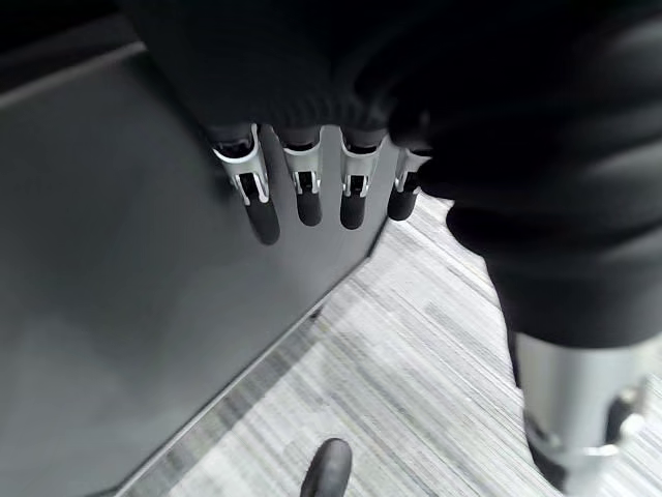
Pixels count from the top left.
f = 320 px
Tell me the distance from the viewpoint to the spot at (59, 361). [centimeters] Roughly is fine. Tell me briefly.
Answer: The camera sees the spot at (59, 361) at a depth of 16 cm.
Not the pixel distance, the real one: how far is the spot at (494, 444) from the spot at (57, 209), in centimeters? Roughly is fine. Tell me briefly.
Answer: A string stretched from the spot at (494, 444) to the spot at (57, 209) would measure 77 cm.
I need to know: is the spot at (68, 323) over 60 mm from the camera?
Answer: yes
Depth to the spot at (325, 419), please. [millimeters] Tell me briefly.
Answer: The spot at (325, 419) is at a depth of 622 mm.
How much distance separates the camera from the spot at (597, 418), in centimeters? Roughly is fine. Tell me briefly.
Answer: Seen from the camera, the spot at (597, 418) lies at a depth of 8 cm.
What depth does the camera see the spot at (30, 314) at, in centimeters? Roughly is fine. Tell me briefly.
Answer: In this image, the depth of the spot at (30, 314) is roughly 13 cm.
